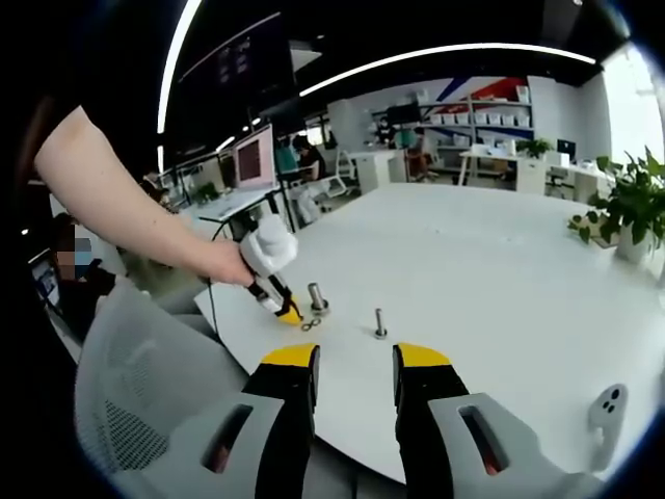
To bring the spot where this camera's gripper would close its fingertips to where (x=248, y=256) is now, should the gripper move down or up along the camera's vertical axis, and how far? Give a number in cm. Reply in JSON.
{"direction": "up", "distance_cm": 4.5}

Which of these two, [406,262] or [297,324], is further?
[406,262]

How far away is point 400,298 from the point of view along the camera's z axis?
1.327 ft

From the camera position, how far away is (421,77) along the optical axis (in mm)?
3944

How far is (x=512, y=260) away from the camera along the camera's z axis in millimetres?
417

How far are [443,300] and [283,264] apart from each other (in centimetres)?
28.7

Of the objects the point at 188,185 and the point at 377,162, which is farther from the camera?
the point at 188,185

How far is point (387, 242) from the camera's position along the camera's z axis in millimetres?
616

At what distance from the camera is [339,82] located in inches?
188.18

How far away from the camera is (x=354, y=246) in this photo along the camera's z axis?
633 millimetres

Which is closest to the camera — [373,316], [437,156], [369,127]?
[373,316]

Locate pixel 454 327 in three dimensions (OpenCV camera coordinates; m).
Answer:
(0.174, 0.129, 0.312)

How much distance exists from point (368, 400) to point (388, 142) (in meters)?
4.915

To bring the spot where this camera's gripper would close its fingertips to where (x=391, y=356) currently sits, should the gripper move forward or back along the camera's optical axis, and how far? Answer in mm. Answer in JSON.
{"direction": "forward", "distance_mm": 169}

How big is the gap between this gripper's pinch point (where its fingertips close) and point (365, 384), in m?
0.187

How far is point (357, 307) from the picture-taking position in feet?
1.341

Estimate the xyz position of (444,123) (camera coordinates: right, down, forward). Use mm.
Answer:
(2224, -2896, 4111)

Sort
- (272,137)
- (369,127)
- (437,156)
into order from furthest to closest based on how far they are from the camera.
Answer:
(369,127), (437,156), (272,137)

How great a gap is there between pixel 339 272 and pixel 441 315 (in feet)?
0.865

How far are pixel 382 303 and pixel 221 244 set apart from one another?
0.298 meters

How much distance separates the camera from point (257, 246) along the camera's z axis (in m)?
0.288

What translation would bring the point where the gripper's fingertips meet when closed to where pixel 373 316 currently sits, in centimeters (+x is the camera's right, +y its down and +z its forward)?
(3.5, 6.5, 25.2)

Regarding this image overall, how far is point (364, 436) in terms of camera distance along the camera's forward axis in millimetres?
191

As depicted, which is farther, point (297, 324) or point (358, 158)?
point (358, 158)

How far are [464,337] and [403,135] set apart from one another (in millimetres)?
3977

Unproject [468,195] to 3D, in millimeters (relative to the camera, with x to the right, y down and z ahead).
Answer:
(545, -240, 870)

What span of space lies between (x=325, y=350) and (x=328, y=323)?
61 millimetres
